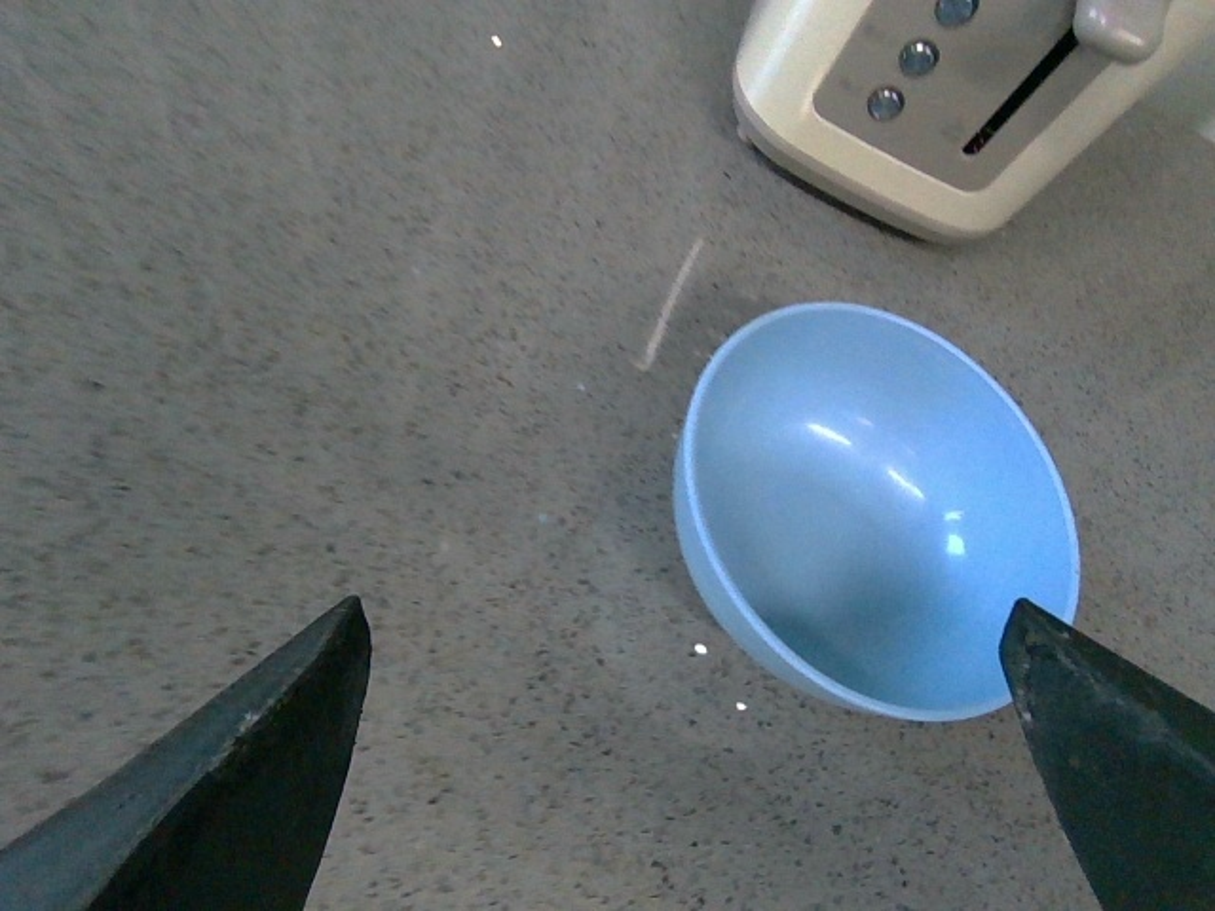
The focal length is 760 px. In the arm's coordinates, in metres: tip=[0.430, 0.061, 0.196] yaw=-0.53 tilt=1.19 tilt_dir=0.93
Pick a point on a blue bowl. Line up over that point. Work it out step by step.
Blue bowl: pixel (870, 501)
Going straight down, the gripper lands at: (488, 840)
Offset right in the picture ≈ 0.125 m
Offset up in the picture ≈ 0.116 m
Picture right, in the arm's axes = (cos(yaw), sin(yaw)) = (cos(-0.53), sin(-0.53)) = (0.863, -0.506)
Picture up, in the arm's axes = (-sin(yaw), cos(yaw)) = (0.506, 0.863)
Move = offset right × picture right + offset up × picture up = 0.125 × (0.863, -0.506) + 0.116 × (0.506, 0.863) = (0.167, 0.037) m
Goal = tip + move = (0.430, 0.061) + (0.167, 0.037) = (0.597, 0.098) m
Distance to move = √(0.167² + 0.037²) = 0.171 m
Lined up to begin with (within 0.02 m)? 0.171 ≥ 0.02, so no
